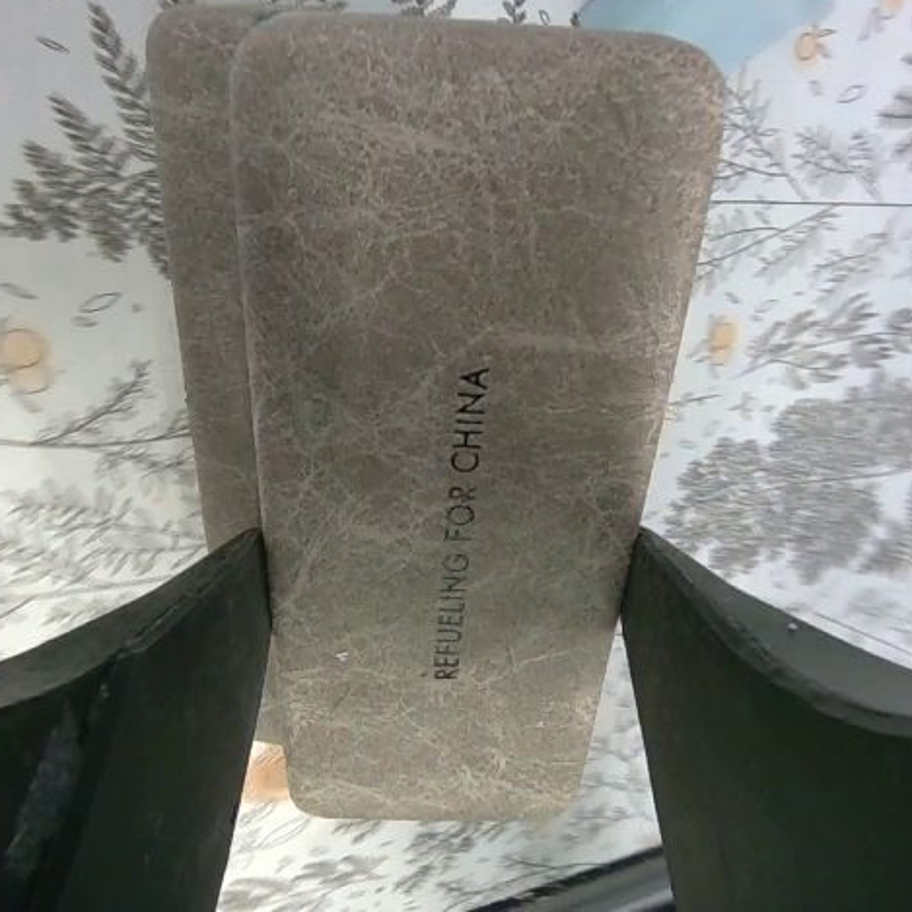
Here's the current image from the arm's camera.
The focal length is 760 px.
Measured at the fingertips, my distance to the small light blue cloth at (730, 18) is 7.6 inches.
